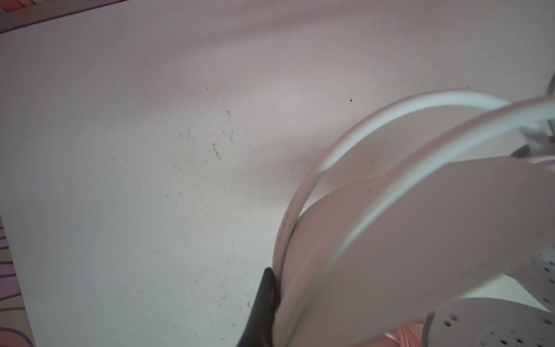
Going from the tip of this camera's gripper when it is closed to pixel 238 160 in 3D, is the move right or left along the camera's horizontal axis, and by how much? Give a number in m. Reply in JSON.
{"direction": "left", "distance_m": 0.054}

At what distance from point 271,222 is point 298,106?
0.490 feet

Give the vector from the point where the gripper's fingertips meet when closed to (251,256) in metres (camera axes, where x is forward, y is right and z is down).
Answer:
(0.170, -0.037, 0.058)

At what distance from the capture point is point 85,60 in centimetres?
25.8

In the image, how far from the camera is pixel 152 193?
0.262 meters

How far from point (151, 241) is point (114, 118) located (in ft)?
0.534

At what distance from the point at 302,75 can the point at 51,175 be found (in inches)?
14.25

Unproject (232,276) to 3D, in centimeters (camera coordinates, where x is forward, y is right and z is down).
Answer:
(26.5, -6.4, 13.6)

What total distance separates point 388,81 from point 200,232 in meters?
0.314

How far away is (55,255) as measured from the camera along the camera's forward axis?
26.6 cm

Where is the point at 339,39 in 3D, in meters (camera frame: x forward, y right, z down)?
(0.256, 0.080, -0.162)

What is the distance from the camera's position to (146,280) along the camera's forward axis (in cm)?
26.6

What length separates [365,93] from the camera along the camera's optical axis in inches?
10.15

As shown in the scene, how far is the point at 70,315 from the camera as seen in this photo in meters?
0.268

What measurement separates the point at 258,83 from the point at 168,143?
0.465ft

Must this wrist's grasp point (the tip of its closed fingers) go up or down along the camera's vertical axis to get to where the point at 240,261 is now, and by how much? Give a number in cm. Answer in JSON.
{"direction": "down", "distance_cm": 6.5}

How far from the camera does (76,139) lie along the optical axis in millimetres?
261

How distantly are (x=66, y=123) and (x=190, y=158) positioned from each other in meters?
0.173

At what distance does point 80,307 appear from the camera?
0.268 metres

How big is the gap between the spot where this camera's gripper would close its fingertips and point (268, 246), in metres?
0.177

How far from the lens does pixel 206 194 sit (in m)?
0.262

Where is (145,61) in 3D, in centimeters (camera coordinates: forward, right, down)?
(25.8, -17.7, -13.6)
